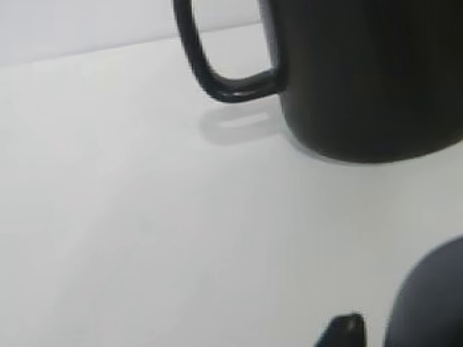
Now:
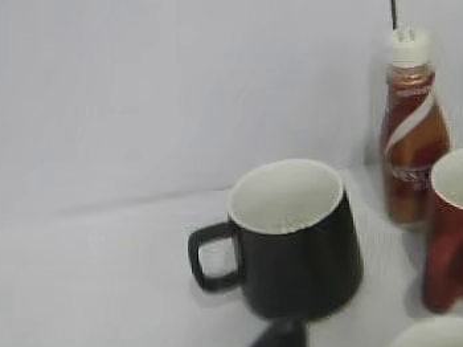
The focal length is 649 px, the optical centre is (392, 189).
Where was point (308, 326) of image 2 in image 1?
[401, 165]
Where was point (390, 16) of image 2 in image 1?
out of view
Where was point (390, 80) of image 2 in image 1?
out of view
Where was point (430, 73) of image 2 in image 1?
out of view
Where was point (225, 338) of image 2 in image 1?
[248, 185]
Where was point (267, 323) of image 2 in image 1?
[326, 164]
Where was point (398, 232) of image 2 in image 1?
out of view
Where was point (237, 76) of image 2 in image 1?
out of view
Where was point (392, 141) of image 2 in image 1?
out of view
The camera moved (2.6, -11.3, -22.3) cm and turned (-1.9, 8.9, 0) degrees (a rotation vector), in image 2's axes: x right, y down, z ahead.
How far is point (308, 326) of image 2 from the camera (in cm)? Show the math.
Match in image 1: (401, 165)
Lens distortion: small
Corrected for the turn = (401, 165) rotated by (1.9, -8.9, 0) degrees = (299, 143)
Disparity in y = 143 − 326 = -183 px
Pixels from centre = 143 − 189 = -46 px
Depth = (focal length × move down − pixels from centre × move ahead) / disparity = (649 × (-11.3) − (-46) × (-22.3)) / (-183) = (-7333.7 − 1025.8) / (-183) = -8359.5 / (-183) = 45.7 cm
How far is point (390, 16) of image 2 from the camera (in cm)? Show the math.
Match in image 1: out of view, so can't triangulate
Depth by eye ≈ 53.4 cm
